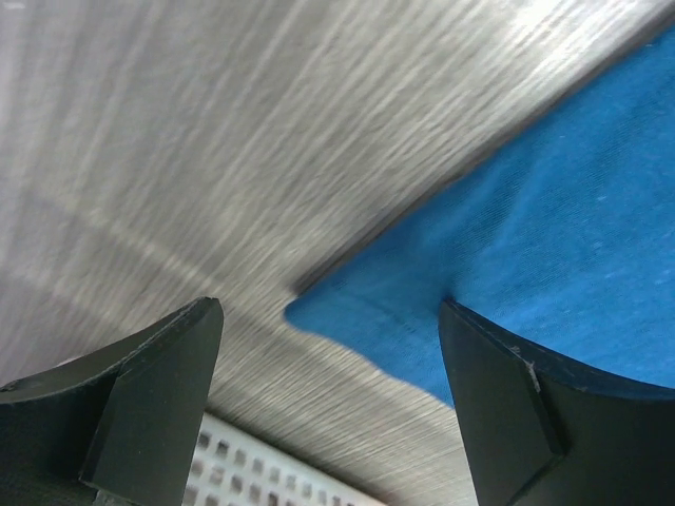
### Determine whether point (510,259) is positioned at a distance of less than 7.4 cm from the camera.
nope

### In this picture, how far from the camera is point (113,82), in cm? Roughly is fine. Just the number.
12

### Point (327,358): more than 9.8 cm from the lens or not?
yep

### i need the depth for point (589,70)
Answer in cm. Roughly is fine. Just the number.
10

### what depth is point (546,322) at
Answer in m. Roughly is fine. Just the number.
0.16

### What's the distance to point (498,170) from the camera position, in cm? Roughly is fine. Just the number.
12

